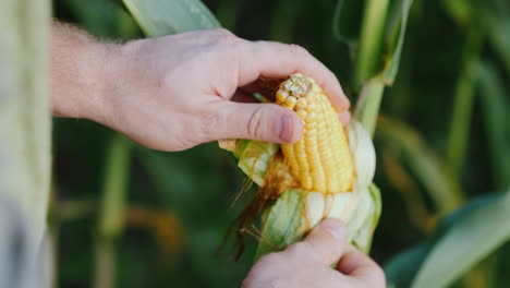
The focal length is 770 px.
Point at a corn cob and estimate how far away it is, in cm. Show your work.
Position in the image: (312, 174)
Opposite edges: (296, 73), (316, 224)
Size in the image = sqrt((316 - 296)^2 + (224 - 73)^2) = 152 px
Physical size ≈ 10.2 cm
Depth = focal length * physical size / size in the image = 770 * 10.2 / 152 = 51.7 cm
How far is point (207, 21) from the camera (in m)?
0.55
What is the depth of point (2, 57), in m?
0.27
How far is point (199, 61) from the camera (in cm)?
50.1
